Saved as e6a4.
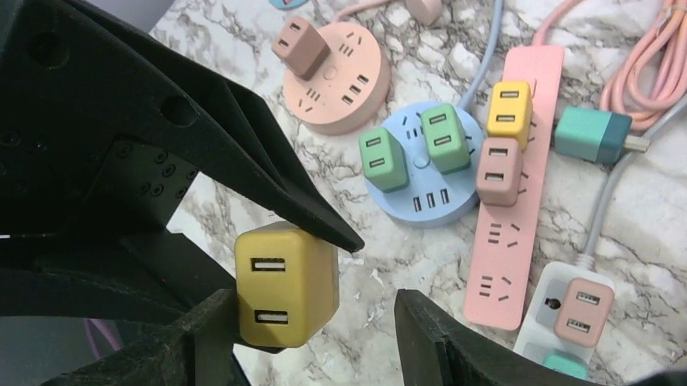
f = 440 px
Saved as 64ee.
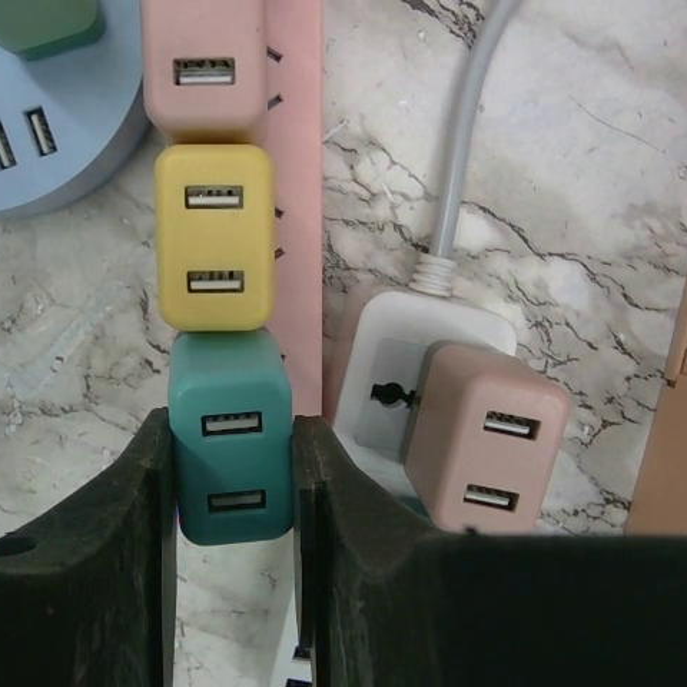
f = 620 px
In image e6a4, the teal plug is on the right.
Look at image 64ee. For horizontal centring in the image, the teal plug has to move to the right.
